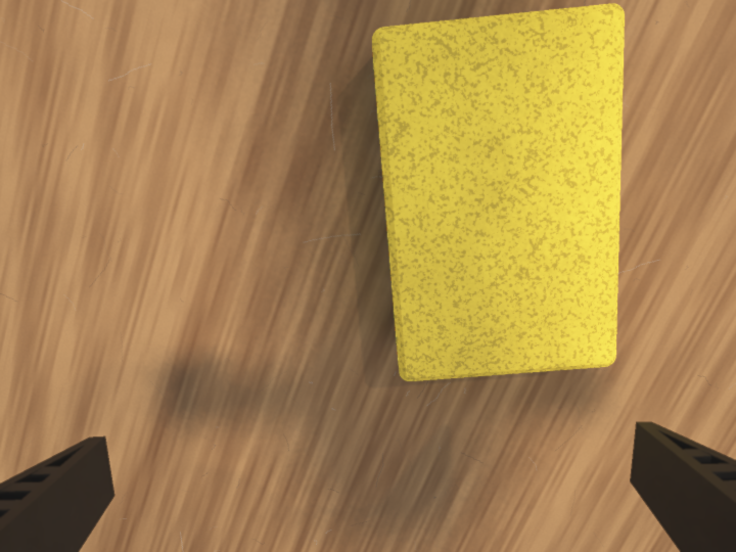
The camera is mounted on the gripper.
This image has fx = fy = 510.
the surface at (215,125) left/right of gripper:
left
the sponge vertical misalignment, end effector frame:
5 centimeters up
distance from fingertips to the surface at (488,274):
6 centimeters
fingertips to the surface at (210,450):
11 centimeters
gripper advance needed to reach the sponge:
5 centimeters
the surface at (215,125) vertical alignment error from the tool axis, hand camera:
7 centimeters up
